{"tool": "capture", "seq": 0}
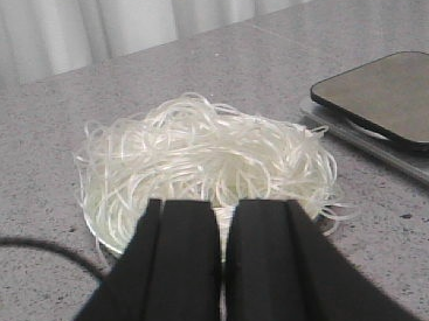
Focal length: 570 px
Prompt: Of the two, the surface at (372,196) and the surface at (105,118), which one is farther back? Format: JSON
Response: {"result": "surface at (105,118)"}

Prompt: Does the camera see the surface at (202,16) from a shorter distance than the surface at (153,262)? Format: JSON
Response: {"result": false}

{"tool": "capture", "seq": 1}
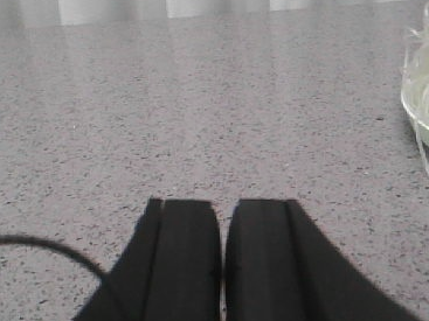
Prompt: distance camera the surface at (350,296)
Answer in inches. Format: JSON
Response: {"result_in": 3.2}

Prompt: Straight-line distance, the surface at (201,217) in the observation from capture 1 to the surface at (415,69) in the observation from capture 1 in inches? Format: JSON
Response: {"result_in": 10.9}

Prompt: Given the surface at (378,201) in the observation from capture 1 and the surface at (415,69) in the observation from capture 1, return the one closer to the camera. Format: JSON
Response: {"result": "surface at (378,201) in the observation from capture 1"}

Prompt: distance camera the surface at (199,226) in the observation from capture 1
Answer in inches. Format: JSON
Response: {"result_in": 4.2}

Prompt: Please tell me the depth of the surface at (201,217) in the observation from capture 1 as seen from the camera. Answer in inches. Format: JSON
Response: {"result_in": 4.3}

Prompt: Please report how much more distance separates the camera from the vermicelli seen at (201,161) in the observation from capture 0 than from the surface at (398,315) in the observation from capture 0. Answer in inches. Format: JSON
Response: {"result_in": 11.6}

